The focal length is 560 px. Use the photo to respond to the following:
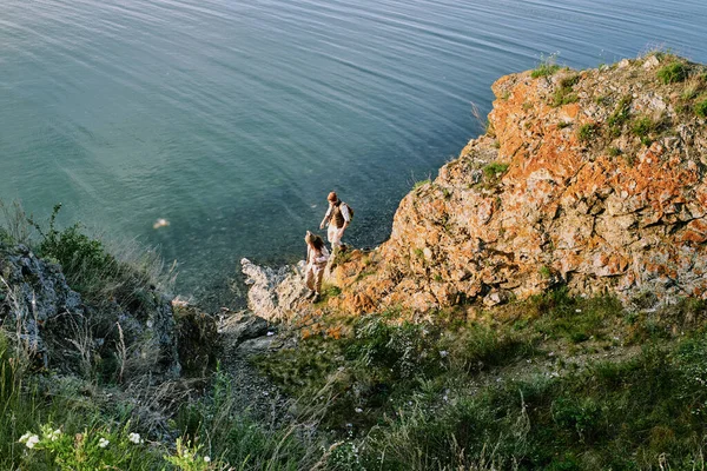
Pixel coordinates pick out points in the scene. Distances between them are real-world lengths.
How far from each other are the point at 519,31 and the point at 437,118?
18.5 metres

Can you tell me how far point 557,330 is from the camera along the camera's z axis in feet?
35.2

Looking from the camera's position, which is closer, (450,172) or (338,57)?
(450,172)

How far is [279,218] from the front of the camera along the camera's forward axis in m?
22.7

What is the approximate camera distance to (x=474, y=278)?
40.6 ft

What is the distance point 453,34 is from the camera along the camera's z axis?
45375mm

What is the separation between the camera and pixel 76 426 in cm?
515

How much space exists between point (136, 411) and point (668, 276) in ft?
30.8

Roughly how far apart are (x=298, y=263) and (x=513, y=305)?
358 inches

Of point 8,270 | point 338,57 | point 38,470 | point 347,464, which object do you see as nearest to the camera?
point 38,470

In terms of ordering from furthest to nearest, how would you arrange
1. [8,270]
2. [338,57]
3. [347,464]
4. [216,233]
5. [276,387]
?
[338,57] > [216,233] > [276,387] > [8,270] > [347,464]

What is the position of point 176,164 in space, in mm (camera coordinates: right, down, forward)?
(-8210, -3301, 25766)

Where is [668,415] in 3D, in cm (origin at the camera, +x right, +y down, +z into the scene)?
(452, 258, 798)

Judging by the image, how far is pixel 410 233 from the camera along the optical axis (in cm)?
1348

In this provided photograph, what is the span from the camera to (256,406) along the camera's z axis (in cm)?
1044

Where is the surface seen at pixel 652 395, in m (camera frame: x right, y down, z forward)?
(4.52, 2.42, 8.42)

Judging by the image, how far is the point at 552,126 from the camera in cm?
1191

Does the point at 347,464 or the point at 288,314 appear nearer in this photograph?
the point at 347,464

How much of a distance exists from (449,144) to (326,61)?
43.7 ft

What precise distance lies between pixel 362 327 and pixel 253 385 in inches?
113

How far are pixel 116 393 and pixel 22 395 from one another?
1.12 meters

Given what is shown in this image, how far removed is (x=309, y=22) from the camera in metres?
47.2

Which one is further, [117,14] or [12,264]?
[117,14]
